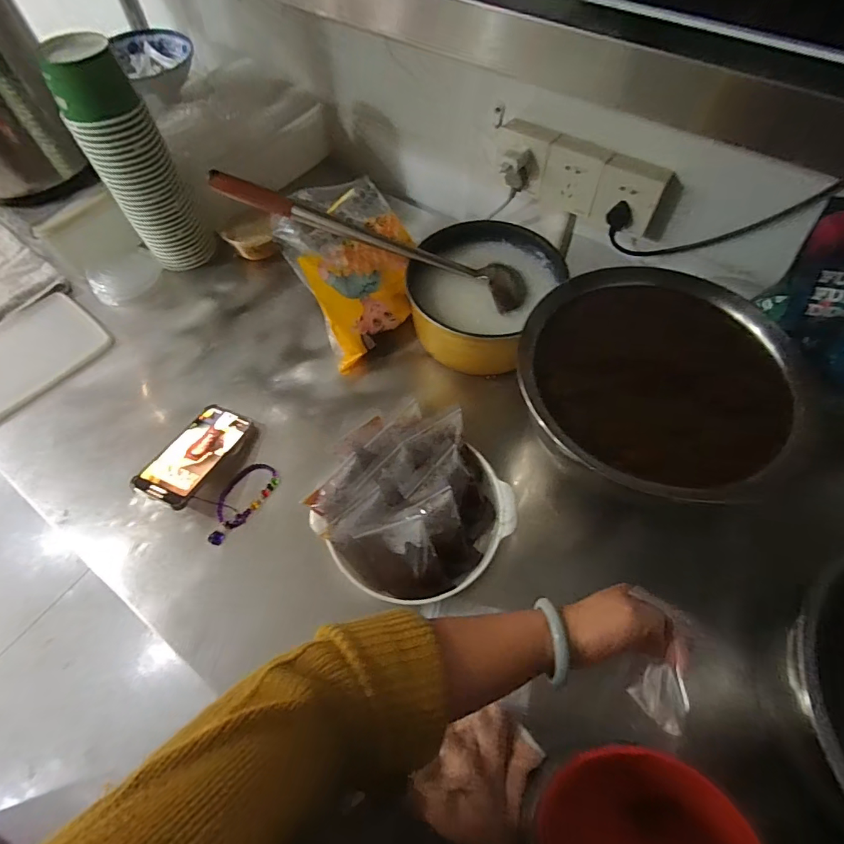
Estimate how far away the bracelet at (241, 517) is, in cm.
61.1
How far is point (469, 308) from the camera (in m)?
0.653
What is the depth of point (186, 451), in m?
0.621
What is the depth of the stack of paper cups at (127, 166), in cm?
71.0
